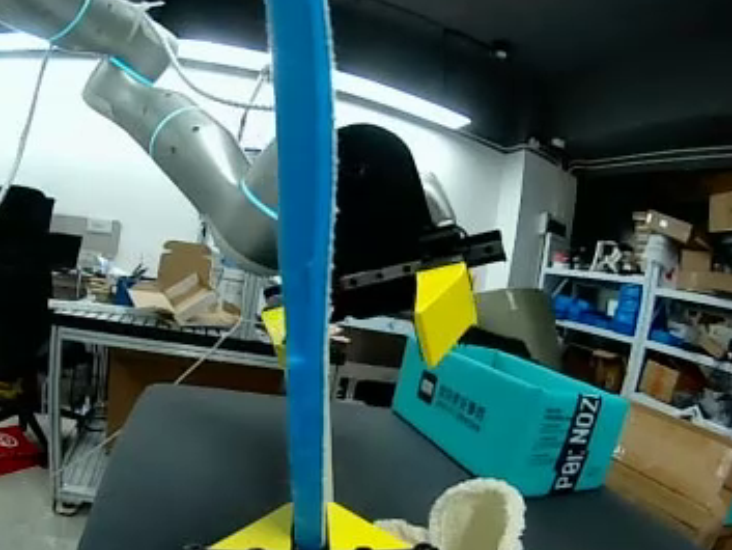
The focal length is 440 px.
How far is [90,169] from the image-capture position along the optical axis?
9.126 feet

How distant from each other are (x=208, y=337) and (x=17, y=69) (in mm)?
3301

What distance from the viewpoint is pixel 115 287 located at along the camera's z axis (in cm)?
149.5

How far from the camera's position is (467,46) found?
3.252 m

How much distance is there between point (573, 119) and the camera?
3.240 meters

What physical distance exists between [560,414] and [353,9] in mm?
3461

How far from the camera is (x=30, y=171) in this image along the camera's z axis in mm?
2572

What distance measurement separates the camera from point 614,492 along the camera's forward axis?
548mm

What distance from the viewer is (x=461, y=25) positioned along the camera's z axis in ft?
9.844

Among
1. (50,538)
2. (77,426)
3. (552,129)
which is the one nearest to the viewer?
(50,538)

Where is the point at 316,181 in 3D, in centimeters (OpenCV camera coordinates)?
(-0.7, -1.3, 6.0)

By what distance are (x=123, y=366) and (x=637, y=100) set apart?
353.9 centimetres

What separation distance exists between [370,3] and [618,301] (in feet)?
9.344

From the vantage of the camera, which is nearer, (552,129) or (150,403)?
(150,403)

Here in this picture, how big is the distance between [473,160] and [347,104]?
1.232 meters

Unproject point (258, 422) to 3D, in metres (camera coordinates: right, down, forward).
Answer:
(-0.151, 0.208, 0.578)

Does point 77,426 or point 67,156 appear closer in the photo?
point 77,426

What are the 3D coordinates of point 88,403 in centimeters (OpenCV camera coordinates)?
(-142.8, 63.5, 184.6)

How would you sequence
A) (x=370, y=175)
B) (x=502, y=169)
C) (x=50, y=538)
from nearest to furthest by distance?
(x=370, y=175) < (x=50, y=538) < (x=502, y=169)

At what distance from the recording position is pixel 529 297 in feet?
9.850

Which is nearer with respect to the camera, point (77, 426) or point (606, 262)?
point (77, 426)

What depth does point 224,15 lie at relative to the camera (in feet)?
9.139

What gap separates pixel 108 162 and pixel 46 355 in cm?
193.2
